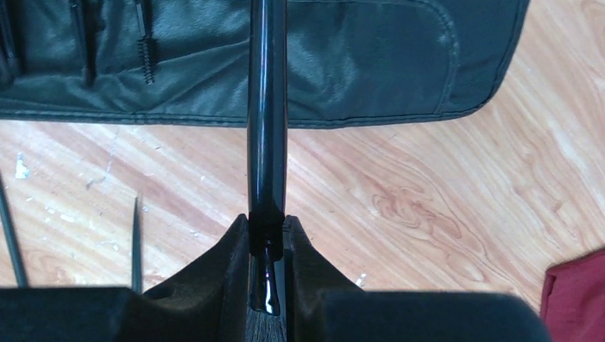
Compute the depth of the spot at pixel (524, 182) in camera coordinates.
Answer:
Around 281 millimetres
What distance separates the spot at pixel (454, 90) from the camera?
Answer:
Around 240 millimetres
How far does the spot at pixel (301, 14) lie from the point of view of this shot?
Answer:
Around 210 millimetres
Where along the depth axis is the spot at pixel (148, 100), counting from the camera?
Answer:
Around 219 millimetres
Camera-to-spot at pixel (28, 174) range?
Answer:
Around 232 millimetres
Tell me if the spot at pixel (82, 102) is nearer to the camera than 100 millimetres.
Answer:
No
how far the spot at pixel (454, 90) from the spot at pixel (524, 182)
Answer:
Around 99 millimetres
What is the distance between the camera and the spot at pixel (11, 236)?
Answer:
Around 245 millimetres
